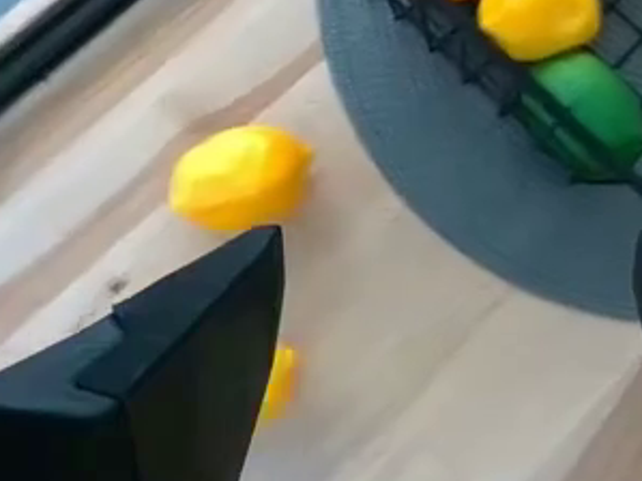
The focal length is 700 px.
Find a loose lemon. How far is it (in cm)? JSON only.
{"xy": [243, 175], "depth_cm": 32.1}
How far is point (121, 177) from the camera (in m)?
0.36
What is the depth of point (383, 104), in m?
0.37
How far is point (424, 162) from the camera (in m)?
0.36
